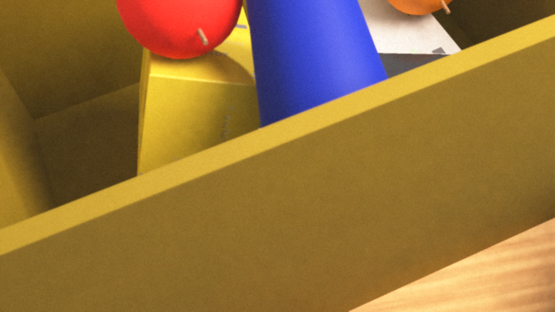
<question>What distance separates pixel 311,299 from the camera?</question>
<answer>From where the picture was taken, pixel 311,299 is about 37.4 centimeters away.</answer>
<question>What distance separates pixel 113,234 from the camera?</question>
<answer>From where the picture was taken, pixel 113,234 is about 23.3 centimeters away.</answer>
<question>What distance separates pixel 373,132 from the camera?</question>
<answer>From where the picture was taken, pixel 373,132 is about 25.3 centimeters away.</answer>
